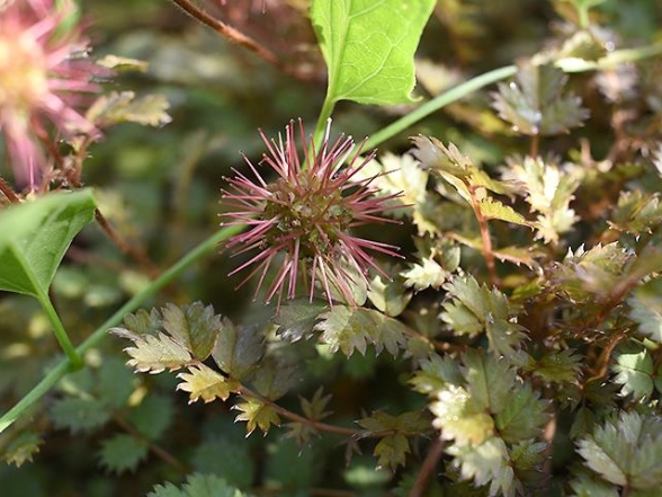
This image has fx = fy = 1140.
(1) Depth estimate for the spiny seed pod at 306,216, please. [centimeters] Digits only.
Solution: 17
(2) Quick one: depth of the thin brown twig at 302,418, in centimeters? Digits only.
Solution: 18
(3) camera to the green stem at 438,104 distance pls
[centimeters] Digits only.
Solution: 19
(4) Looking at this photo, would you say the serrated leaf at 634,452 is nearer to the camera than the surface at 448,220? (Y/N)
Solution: Y
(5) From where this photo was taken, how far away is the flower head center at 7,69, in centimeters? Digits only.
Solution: 15
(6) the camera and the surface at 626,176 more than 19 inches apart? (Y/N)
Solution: N
